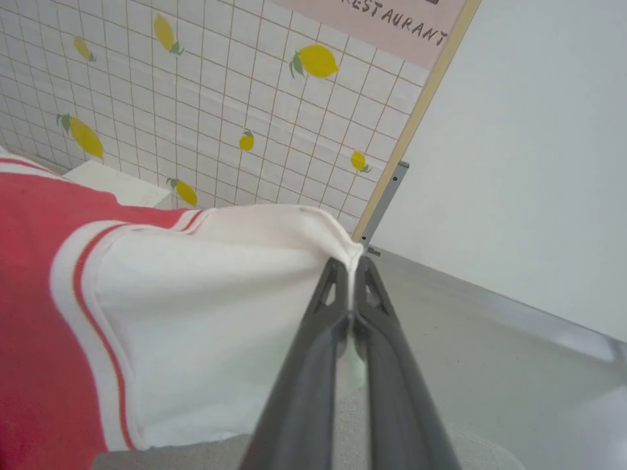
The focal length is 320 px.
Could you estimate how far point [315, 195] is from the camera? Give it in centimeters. 73 cm.
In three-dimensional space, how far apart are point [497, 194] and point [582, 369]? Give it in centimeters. 70 cm.
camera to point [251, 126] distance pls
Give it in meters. 0.67 m.
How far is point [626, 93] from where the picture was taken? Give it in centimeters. 60 cm.
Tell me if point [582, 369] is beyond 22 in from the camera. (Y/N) Y.
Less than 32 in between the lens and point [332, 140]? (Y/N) Y.
